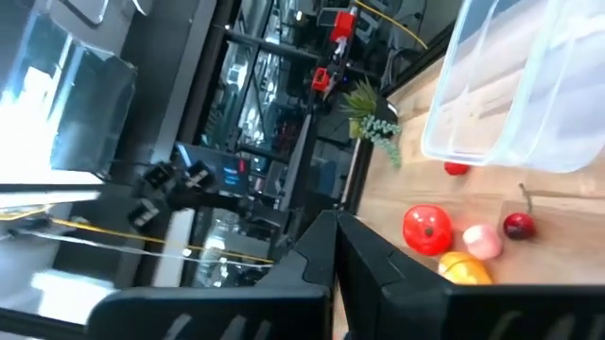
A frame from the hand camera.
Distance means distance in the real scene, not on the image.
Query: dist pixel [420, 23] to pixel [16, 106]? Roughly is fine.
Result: ~3.7 m
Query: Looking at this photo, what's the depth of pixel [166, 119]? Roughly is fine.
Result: About 3.5 m from the camera.
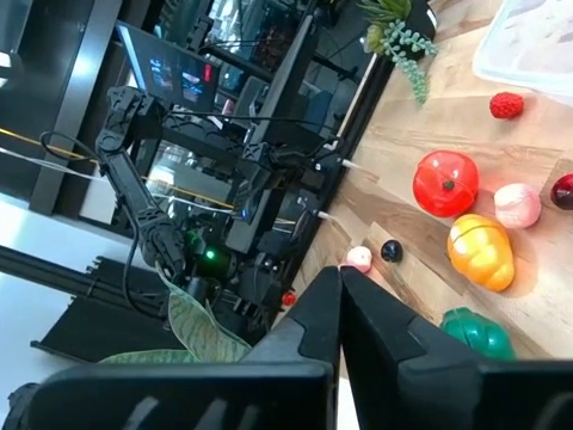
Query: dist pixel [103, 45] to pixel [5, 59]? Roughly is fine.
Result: ~1.2 m
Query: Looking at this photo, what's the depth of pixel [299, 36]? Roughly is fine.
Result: About 1.3 m from the camera.
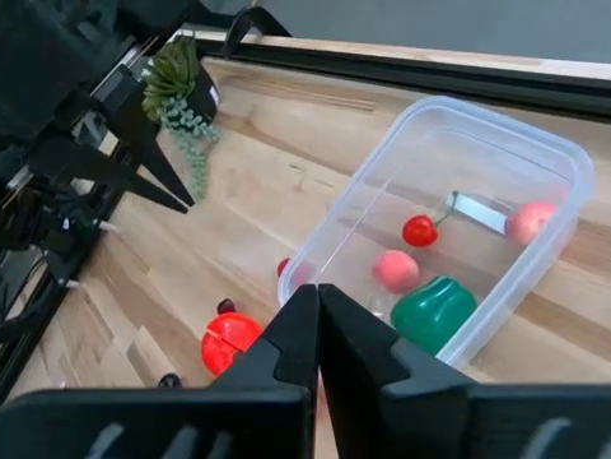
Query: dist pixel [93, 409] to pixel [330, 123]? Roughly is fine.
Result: ~0.4 m
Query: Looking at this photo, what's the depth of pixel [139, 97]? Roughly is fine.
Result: About 0.2 m from the camera.
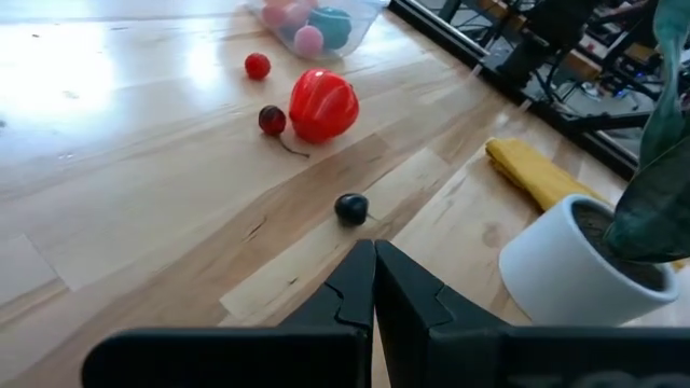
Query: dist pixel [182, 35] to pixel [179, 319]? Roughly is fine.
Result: ~0.3 m
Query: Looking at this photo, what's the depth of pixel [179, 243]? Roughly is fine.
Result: About 0.2 m from the camera.
